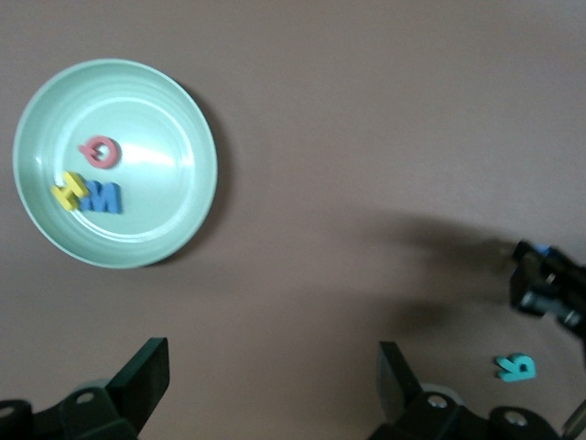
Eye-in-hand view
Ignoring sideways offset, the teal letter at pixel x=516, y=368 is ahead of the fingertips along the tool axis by 19.5 centimeters.
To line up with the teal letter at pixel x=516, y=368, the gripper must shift right.
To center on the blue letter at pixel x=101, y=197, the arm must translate left.
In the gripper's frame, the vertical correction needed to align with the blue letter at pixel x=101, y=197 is 7.2 centimeters up.
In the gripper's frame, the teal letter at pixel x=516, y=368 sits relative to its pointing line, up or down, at 10.6 centimeters down.
